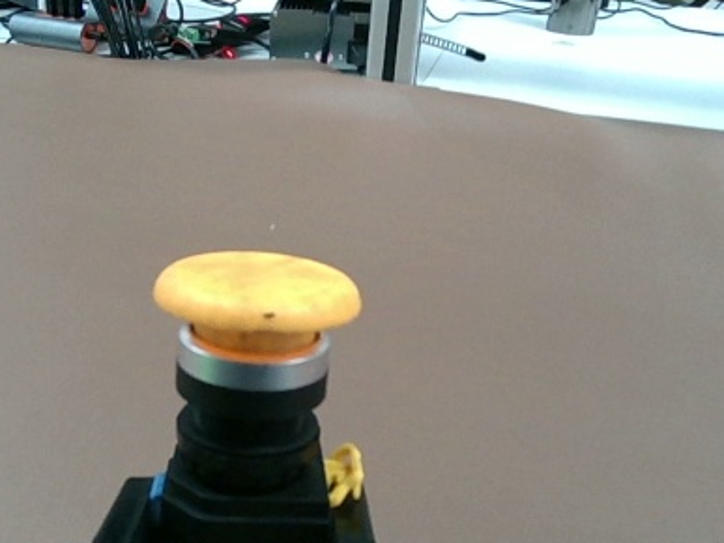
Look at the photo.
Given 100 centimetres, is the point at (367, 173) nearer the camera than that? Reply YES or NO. YES
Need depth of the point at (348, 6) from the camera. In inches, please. Somewhere near 27.4 inches.
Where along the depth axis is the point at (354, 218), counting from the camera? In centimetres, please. Close to 42.3 centimetres.
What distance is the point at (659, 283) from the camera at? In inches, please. Around 15.2 inches.
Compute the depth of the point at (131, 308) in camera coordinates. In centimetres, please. That's 32.3 centimetres.
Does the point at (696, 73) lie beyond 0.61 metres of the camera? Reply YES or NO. YES
